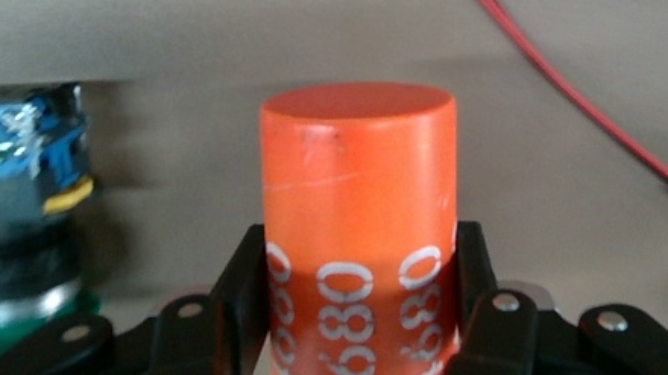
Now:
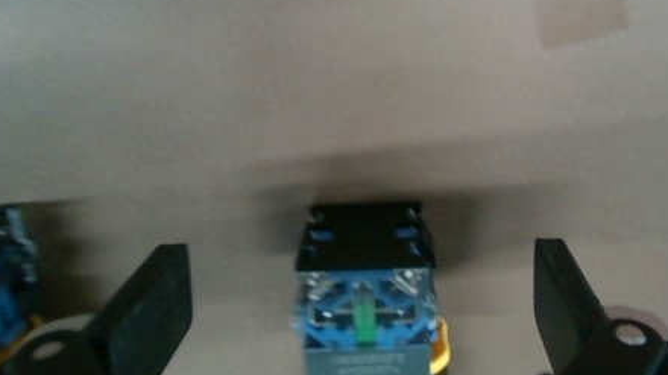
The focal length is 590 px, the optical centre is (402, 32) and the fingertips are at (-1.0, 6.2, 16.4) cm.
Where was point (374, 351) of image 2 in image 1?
out of view
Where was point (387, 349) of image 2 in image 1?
[0, 182]
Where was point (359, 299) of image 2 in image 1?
out of view
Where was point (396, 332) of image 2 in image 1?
[9, 167]
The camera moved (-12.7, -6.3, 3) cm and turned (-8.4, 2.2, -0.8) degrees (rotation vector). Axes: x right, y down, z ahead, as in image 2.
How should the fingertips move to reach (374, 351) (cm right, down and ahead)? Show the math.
Same point in image 1: out of view, so can't triangulate
Depth by eye ≈ 14.9 cm
Right of the camera = (x − centre x) × depth / focal length = (374 − 402) × 14.9 / 590 = -0.7 cm
Down from the camera = (y − centre y) × depth / focal length = (351 − 32) × 14.9 / 590 = 8.1 cm
From the fingertips = (right, down, depth) − fingertips = (-0.7, 8.1, 14.9) − (-1.0, 6.2, 16.4) = (0.3, 1.9, -1.5) cm
Between the fingers? maybe
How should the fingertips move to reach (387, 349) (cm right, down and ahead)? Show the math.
Same point in image 1: (0, 182)
Lens distortion: small
With the camera's turn undone = (0, 182) rotated by (8.4, -2.2, 0.8) degrees = (-25, 90)
Parallax in x = -25 − 387 = -412 px
Pixels from centre = -25 − 402 = -427 px
Depth = (focal length × move right − pixels from centre × move ahead) / parallax = (590 × (-12.7) − (-427) × 3) / (-412) = (-7493 − (-1281)) / (-412) = -6212 / (-412) = 15.1 cm
Right of the camera = (x − centre x) × depth / focal length = (387 − 402) × 15.1 / 590 = -0.4 cm
Down from the camera = (y − centre y) × depth / focal length = (349 − 32) × 15.1 / 590 = 8.1 cm
From the fingertips = (right, down, depth) − fingertips = (-0.4, 8.1, 15.1) − (-1.0, 6.2, 16.4) = (0.6, 1.9, -1.3) cm
Between the fingers? no
